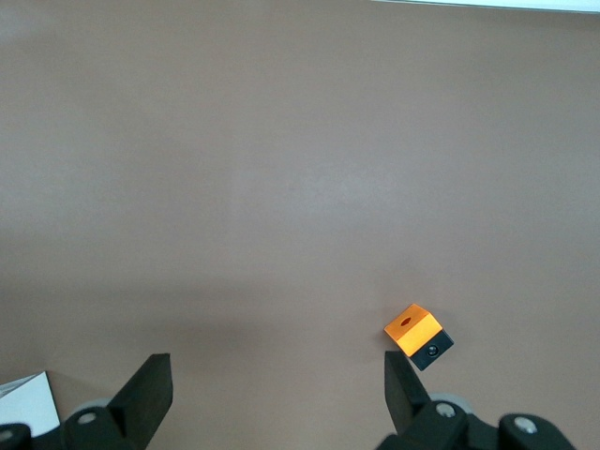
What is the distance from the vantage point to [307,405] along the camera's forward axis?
0.636 m

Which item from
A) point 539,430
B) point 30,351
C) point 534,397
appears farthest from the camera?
point 534,397

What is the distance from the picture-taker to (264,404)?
0.632 meters

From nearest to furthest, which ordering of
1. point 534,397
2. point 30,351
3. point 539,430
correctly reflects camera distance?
point 539,430
point 30,351
point 534,397

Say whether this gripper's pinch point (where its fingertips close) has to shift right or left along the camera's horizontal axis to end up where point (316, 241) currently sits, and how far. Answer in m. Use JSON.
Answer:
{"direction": "right", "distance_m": 0.035}

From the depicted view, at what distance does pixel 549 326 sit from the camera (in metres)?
0.657

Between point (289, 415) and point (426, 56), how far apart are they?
68.2 centimetres

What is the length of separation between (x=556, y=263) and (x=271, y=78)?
0.614 metres

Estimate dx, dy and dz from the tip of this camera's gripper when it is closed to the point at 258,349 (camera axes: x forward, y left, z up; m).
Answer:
(0.467, 0.066, -0.154)

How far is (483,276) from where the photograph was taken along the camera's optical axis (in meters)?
0.651

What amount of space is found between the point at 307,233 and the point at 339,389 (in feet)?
0.924

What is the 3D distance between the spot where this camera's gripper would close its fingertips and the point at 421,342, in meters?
0.472

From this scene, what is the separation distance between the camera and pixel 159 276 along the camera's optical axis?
0.622 m

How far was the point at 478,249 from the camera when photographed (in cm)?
65.1

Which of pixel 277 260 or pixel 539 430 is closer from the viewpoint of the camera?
pixel 539 430

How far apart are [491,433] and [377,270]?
54.7 cm

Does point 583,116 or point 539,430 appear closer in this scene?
point 539,430

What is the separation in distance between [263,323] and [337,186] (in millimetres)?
273

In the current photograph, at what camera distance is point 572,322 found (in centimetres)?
65.9

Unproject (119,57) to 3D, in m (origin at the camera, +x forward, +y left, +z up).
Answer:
(0.617, 0.314, 0.290)

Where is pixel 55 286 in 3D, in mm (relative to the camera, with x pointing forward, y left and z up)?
(612, 420, -102)

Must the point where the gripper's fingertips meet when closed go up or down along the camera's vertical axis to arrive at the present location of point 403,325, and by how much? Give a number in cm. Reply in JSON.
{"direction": "down", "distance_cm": 10.5}

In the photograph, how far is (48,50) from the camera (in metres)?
0.611

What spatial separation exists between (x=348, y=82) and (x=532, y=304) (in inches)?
20.47

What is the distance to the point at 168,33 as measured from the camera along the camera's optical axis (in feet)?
2.037

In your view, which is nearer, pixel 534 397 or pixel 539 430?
pixel 539 430

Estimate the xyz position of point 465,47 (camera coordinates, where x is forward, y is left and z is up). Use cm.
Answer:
(64.8, -29.4, 32.3)
